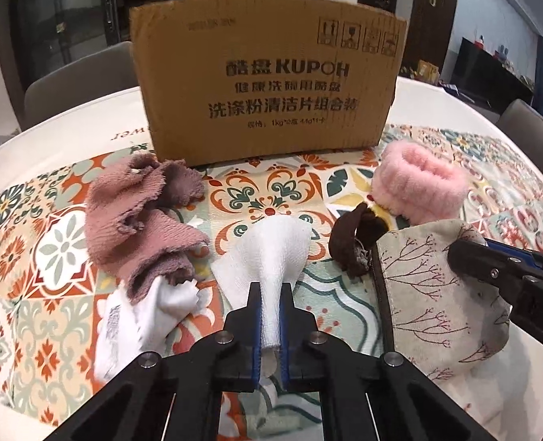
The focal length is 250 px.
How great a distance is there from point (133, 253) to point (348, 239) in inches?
5.11

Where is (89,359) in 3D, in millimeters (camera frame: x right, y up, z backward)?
(-114, -86, -105)

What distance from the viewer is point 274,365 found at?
111 mm

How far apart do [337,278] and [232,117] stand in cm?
14.6

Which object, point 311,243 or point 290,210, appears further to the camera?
point 290,210

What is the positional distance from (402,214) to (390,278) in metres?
0.075

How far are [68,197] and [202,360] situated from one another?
0.244 meters

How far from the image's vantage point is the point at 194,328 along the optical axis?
12.7 cm

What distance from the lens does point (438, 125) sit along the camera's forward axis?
1.134 ft

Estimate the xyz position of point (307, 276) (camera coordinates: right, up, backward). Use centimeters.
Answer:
(2.3, -3.6, -15.3)

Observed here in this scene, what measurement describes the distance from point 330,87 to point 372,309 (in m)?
0.177

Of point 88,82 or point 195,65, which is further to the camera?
point 88,82

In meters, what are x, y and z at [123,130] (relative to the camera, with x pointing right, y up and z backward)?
(-0.207, 0.128, -0.286)

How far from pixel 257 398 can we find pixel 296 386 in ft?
0.195

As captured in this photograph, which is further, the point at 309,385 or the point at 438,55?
the point at 438,55

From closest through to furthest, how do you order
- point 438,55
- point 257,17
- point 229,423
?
1. point 229,423
2. point 257,17
3. point 438,55

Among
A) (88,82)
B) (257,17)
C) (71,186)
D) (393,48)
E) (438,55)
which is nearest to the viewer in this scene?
(257,17)

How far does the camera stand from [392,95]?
0.662 ft

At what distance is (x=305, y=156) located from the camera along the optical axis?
0.240 meters

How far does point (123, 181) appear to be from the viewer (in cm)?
15.3

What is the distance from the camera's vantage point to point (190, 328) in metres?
0.127

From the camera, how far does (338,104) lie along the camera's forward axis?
7.86 inches

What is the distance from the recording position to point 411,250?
13.4 cm
